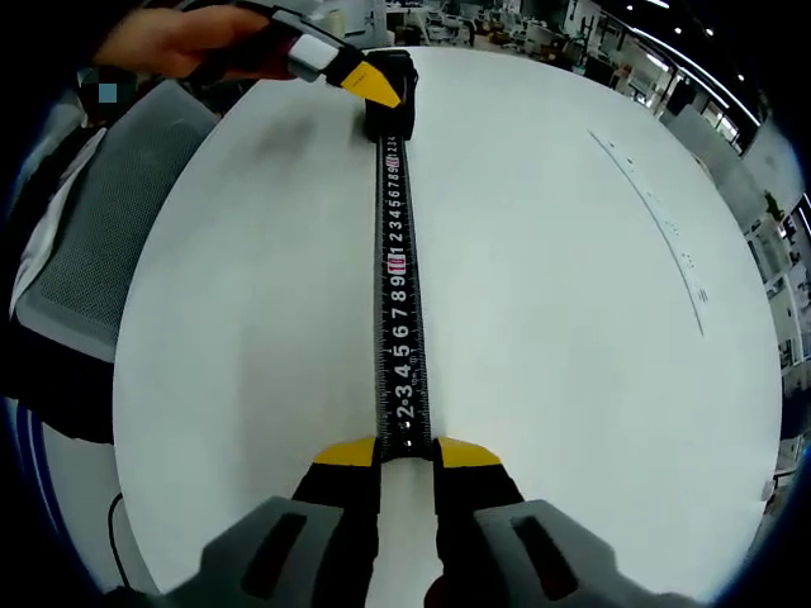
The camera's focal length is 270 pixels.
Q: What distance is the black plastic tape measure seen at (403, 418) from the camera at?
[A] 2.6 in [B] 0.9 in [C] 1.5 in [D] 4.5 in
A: [D] 4.5 in
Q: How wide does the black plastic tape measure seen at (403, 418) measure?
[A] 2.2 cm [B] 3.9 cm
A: [A] 2.2 cm
